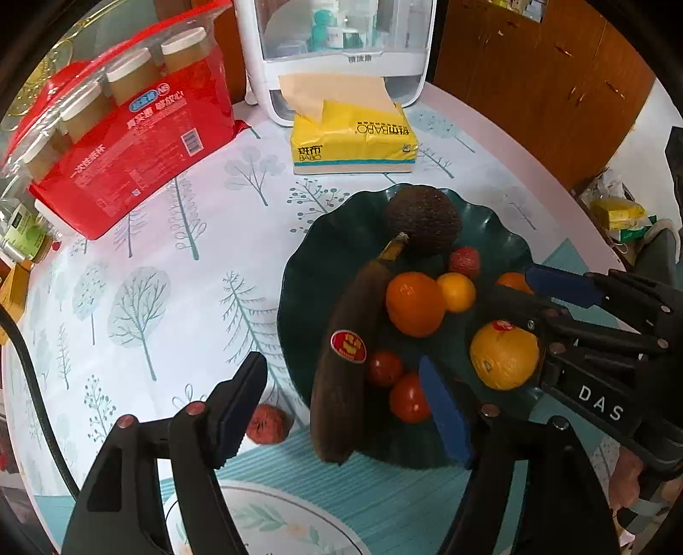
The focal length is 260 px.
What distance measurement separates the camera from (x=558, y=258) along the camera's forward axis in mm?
233

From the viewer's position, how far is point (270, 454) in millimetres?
165

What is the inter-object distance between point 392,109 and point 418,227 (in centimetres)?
17.3

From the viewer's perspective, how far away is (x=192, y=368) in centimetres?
19.0

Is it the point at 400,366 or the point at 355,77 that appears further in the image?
the point at 355,77

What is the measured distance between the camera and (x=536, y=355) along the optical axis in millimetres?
146

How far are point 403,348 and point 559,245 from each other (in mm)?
254

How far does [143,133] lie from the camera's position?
7.72 inches

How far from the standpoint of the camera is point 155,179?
0.859 feet

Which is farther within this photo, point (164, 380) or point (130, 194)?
point (130, 194)

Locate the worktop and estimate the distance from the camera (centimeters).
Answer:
[171, 256], 23.4 centimeters

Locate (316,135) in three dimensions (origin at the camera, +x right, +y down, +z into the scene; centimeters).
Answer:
(-2.3, -15.4, 23.0)

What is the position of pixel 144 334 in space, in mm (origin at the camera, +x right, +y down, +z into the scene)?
(-189, 43, 200)

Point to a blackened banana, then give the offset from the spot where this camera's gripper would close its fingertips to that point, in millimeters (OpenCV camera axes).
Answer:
(346, 354), offset (4, 5, 26)

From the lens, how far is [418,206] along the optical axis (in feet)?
0.593

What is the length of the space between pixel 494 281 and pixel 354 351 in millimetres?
148

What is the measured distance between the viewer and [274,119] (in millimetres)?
294

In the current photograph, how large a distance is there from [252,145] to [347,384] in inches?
12.55

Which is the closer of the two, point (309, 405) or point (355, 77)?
point (309, 405)
